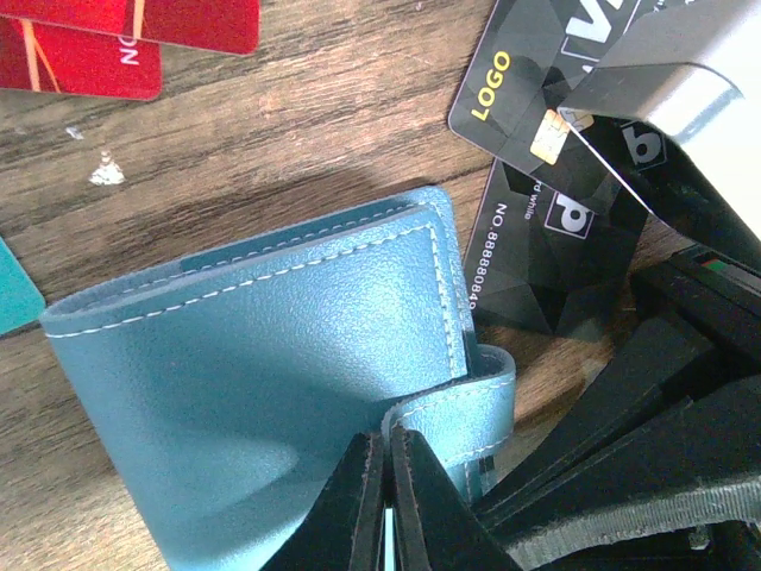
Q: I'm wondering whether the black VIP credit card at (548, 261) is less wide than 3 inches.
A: Yes.
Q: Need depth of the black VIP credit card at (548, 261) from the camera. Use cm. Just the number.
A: 12.3
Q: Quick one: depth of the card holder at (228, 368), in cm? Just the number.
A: 7.8
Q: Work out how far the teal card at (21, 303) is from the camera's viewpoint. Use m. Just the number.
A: 0.082
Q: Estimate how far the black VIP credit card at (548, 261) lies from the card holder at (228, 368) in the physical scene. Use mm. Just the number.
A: 85
